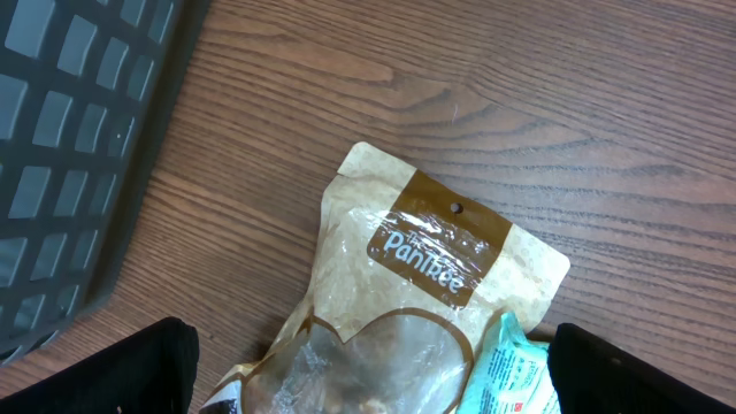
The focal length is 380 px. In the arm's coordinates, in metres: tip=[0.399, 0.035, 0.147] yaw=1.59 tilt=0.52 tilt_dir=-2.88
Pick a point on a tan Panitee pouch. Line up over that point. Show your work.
Tan Panitee pouch: pixel (428, 265)
Going straight down, the gripper lands at: (396, 274)
Offset right in the image ≈ 0.018 m
Offset up in the image ≈ 0.006 m
Image right, in the arm's axes = (cos(yaw), sin(yaw)) = (cos(1.59), sin(1.59)) = (-0.019, 1.000)
Image up, in the arm's axes = (-sin(yaw), cos(yaw)) = (-1.000, -0.019)
Move = offset right · image right + offset up · image up = 0.018 · (-0.019, 1.000) + 0.006 · (-1.000, -0.019) = (-0.006, 0.018) m
Target = tip + move = (0.399, 0.035) + (-0.006, 0.018) = (0.393, 0.053) m
Length of the move = √((-0.006)² + 0.018²) = 0.019 m
Lined up before moving (within 0.02 m)? 0.019 < 0.02, so yes
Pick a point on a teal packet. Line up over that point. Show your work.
Teal packet: pixel (510, 386)
Going straight down, the gripper lands at: (396, 274)
Offset right in the image ≈ 0.063 m
Offset up in the image ≈ -0.059 m
Image right, in the arm's axes = (cos(yaw), sin(yaw)) = (cos(1.59), sin(1.59)) = (-0.019, 1.000)
Image up, in the arm's axes = (-sin(yaw), cos(yaw)) = (-1.000, -0.019)
Move = offset right · image right + offset up · image up = 0.063 · (-0.019, 1.000) + (-0.059) · (-1.000, -0.019) = (0.058, 0.064) m
Target = tip + move = (0.399, 0.035) + (0.058, 0.064) = (0.457, 0.099) m
Length of the move = √(0.058² + 0.064²) = 0.086 m
Lined up before moving (within 0.02 m)? 0.086 ≥ 0.02, so no
